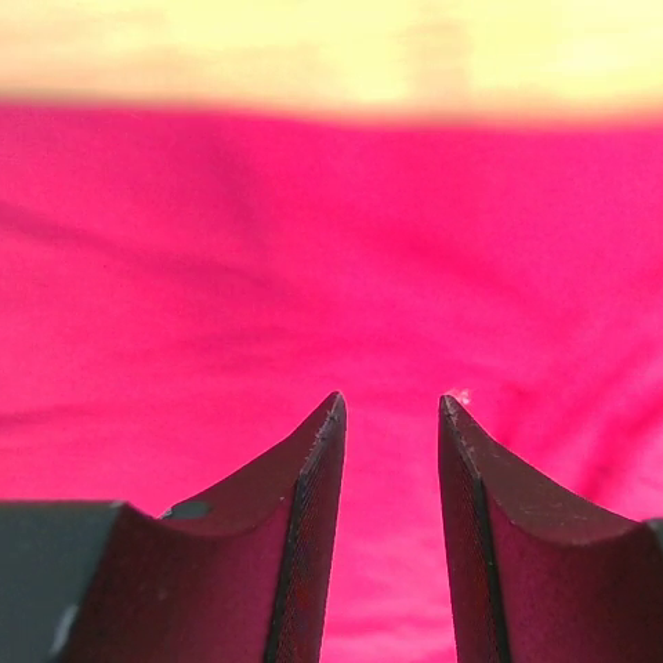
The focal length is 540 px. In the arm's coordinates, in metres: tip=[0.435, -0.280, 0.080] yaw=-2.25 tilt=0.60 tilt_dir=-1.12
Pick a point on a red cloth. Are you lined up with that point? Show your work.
Red cloth: at (169, 279)
Spot straight below the gripper: (347, 339)
Error right in the image ~ -0.060 m
Error up in the image ~ 0.028 m
Image right, in the arm's axes = (cos(yaw), sin(yaw)) = (cos(-2.25), sin(-2.25)) = (-0.628, -0.778)
Image up, in the arm's axes = (-sin(yaw), cos(yaw)) = (0.778, -0.628)
Move = error right * image right + error up * image up = -0.060 * (-0.628, -0.778) + 0.028 * (0.778, -0.628) = (0.059, 0.029) m
New position = tip + move = (0.435, -0.280) + (0.059, 0.029) = (0.494, -0.251) m
Length of the move = sqrt(0.059**2 + 0.029**2) = 0.066 m
Lined up (within 0.02 m)? 0.066 >= 0.02, so no
